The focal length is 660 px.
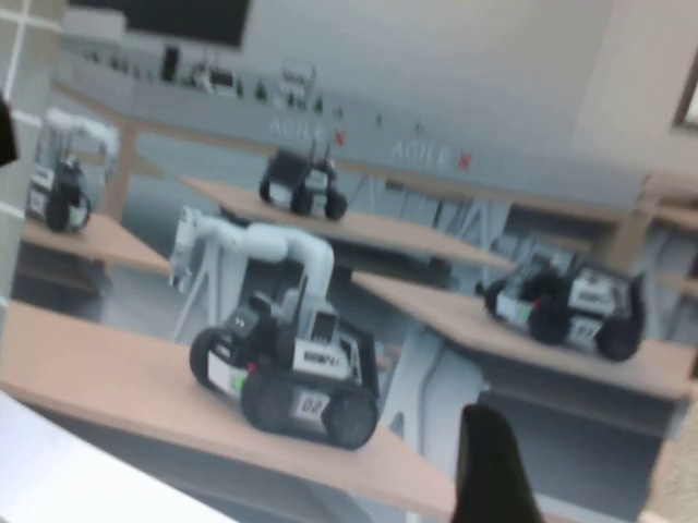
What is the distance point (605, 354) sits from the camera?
149 mm

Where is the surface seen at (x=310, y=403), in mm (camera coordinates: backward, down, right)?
(-184, 36, -10)

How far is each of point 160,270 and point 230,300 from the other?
0.097 ft

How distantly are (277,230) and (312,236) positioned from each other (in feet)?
0.038

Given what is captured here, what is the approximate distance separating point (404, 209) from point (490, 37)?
0.150 feet

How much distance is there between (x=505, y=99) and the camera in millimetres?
157

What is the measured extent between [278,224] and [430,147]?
0.049 metres

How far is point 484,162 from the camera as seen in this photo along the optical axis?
0.527 feet

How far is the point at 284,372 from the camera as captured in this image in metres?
0.186

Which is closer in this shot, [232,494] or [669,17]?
[669,17]

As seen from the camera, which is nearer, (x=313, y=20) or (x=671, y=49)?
(x=671, y=49)

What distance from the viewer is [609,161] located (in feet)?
0.482

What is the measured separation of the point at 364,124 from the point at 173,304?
83 millimetres

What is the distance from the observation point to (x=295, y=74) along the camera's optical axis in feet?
0.611

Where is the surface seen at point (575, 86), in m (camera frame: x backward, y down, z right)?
(-0.151, -0.043, 0.052)

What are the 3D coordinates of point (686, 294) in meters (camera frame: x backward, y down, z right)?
(-0.141, 0.004, 0.072)

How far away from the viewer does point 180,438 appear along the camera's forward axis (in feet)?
0.673

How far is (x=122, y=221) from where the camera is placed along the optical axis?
8.63 inches

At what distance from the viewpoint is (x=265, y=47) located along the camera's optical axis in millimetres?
191

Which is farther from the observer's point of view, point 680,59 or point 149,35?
point 149,35

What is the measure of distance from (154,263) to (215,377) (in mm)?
43
